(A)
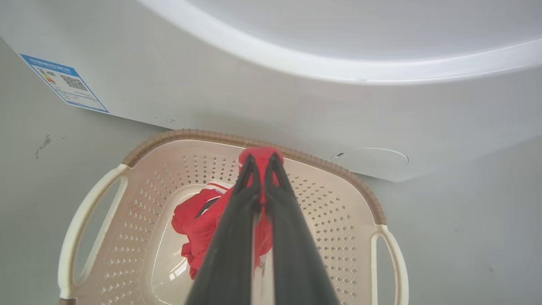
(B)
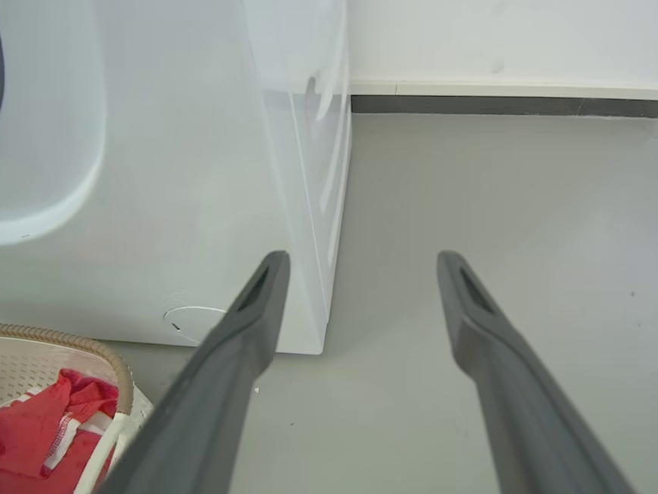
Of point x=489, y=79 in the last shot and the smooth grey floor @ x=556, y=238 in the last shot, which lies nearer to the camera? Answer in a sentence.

The smooth grey floor @ x=556, y=238 in the last shot sits closer.

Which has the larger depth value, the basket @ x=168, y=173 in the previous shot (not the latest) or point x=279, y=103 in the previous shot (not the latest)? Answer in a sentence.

I'd go with the basket @ x=168, y=173 in the previous shot (not the latest).

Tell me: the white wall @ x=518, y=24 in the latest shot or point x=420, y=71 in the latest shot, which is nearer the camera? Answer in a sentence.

Pretty sure it's the white wall @ x=518, y=24 in the latest shot.

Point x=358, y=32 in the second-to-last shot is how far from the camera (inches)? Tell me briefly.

7.5 in from the camera.

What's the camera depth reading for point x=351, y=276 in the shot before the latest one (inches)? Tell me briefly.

Approximately 11.2 in.

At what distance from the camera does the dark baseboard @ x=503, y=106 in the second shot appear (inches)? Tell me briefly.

Roughly 30.7 in.

